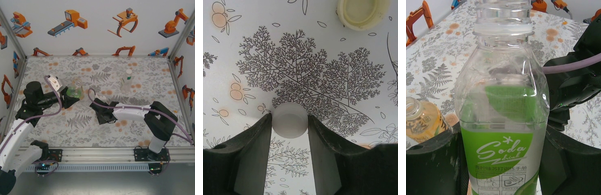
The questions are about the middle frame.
The pale yellow cap at (362,12) sideways from the fingers: how far? Answer: 5.2 centimetres to the right.
What's the distance to the pale yellow cap at (362,12) from the camera position? Answer: 11.1 centimetres.
How far must the fingertips go to be at the white cap at (289,120)? Answer: 1.4 centimetres.
